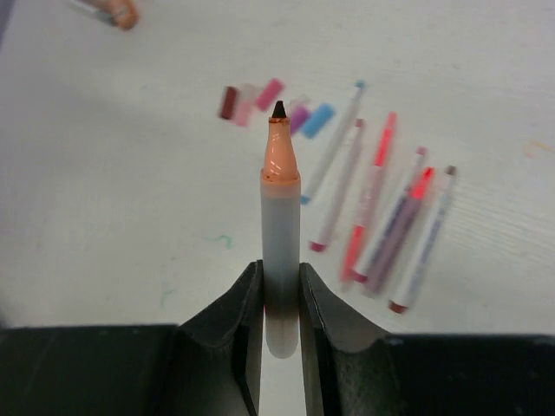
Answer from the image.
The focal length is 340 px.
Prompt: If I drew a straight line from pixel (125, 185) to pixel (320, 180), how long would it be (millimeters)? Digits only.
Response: 235

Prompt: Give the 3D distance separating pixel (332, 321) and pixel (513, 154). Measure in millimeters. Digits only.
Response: 218

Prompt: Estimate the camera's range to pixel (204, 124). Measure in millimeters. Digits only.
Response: 349

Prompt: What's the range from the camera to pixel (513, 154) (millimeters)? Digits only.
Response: 231

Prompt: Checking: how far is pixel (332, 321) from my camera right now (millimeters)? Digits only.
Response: 83

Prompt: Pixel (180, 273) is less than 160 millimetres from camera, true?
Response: no

